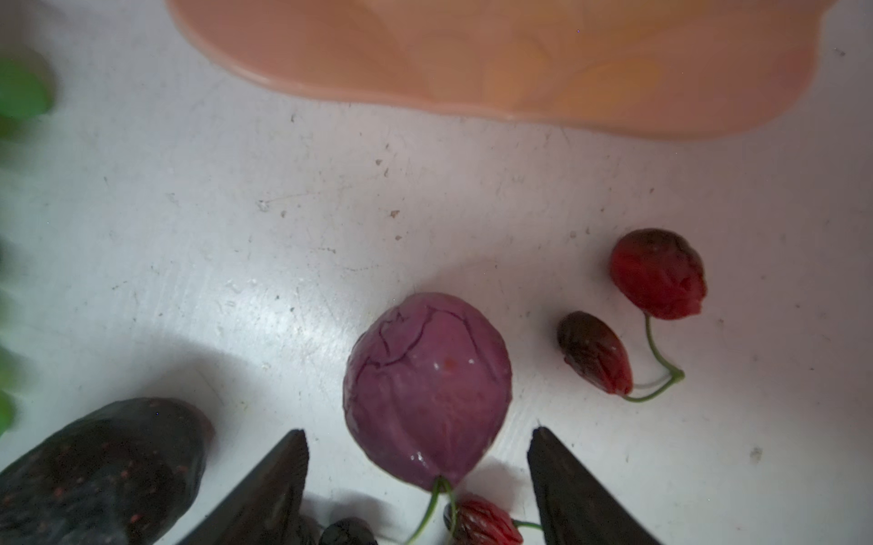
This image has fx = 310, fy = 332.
Right now, the purple ball located at (428,377) is 2.4 cm from the gripper tips.
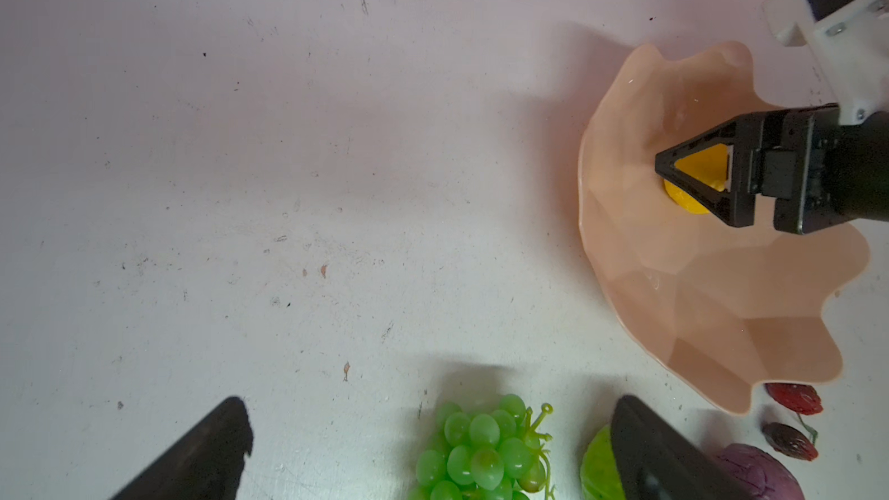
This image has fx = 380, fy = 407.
Right now, the lime-green ball located at (601,487) is 22.2 cm from the gripper tips.
